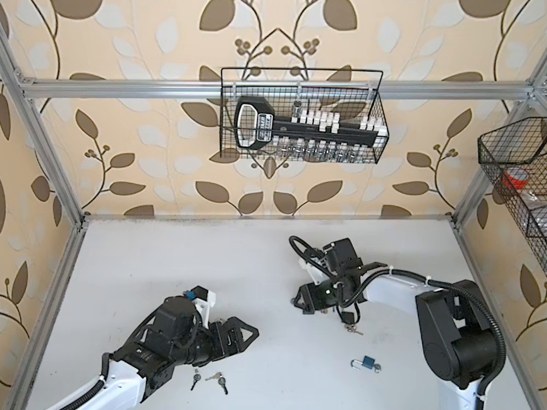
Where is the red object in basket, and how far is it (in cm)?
(516, 177), 89.8 cm
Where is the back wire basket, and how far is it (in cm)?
(298, 115), 83.5 cm
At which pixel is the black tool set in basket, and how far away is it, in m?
(256, 124), 0.859 m
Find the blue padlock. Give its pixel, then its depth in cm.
(365, 363), 92.7 cm
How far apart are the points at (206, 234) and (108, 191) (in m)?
0.32
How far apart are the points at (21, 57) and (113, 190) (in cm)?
40.5
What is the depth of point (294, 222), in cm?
123.4
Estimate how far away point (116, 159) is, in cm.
111.3
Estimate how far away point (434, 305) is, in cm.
56.7
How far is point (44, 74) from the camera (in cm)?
93.4
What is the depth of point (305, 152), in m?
0.90
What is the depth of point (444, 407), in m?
0.62
